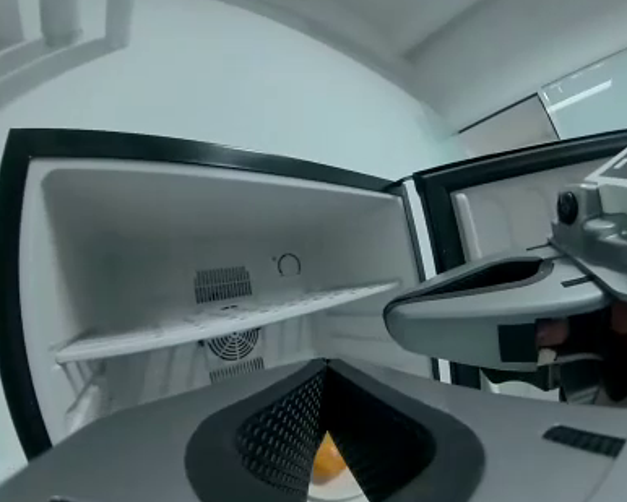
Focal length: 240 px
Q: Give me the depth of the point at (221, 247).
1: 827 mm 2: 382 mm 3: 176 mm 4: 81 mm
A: 2: 382 mm
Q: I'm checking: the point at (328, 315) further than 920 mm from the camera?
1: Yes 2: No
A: 2: No
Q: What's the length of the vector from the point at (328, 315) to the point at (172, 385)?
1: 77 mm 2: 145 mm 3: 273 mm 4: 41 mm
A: 3: 273 mm
